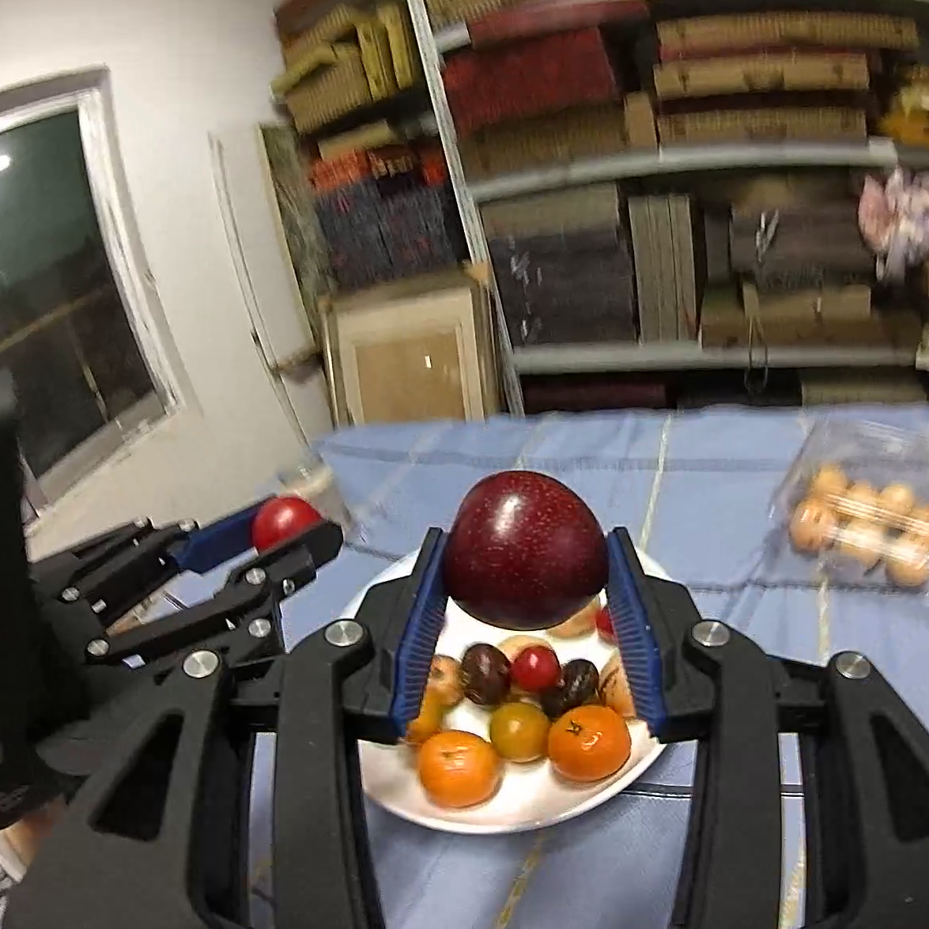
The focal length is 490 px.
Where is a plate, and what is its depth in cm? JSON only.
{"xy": [534, 811], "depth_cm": 20.4}
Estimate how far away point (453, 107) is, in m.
1.038
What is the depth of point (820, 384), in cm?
115.6
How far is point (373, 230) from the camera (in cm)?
147.7
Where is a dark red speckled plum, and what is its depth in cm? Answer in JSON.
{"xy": [526, 546], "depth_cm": 10.4}
